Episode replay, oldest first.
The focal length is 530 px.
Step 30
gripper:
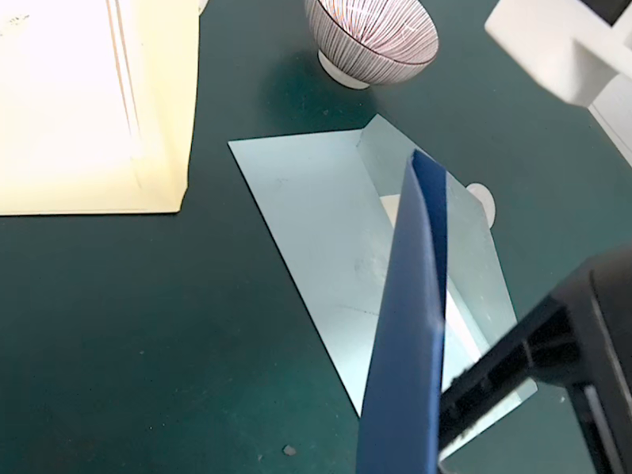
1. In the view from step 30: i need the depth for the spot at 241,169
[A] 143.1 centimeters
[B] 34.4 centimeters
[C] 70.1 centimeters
[B]
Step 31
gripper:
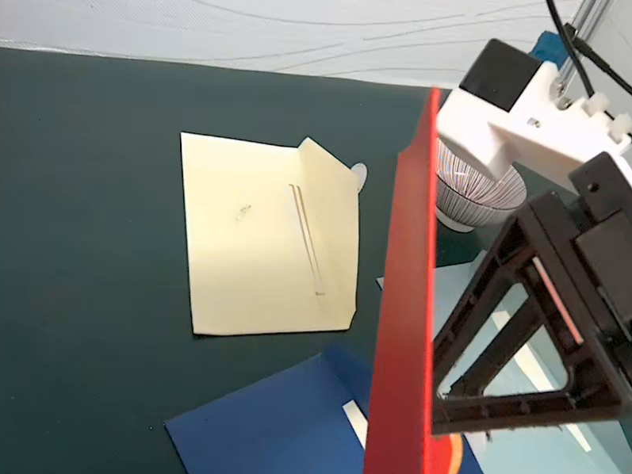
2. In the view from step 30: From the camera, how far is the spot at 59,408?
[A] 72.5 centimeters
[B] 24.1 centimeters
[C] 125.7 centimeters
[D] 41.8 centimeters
[B]
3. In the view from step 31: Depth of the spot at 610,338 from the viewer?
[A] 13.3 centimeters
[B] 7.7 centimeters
[A]
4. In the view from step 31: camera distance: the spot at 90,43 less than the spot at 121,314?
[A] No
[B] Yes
[A]
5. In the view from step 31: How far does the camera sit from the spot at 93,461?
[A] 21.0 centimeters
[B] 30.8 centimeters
[B]
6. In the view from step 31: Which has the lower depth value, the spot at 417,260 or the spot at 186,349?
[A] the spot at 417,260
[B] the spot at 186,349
[A]
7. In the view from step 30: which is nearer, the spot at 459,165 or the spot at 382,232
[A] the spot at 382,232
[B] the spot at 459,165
[A]
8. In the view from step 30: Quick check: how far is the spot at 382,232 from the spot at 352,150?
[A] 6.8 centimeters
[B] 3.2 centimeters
[A]
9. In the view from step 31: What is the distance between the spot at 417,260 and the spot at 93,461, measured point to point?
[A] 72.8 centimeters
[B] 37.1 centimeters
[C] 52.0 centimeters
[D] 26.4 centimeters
[D]
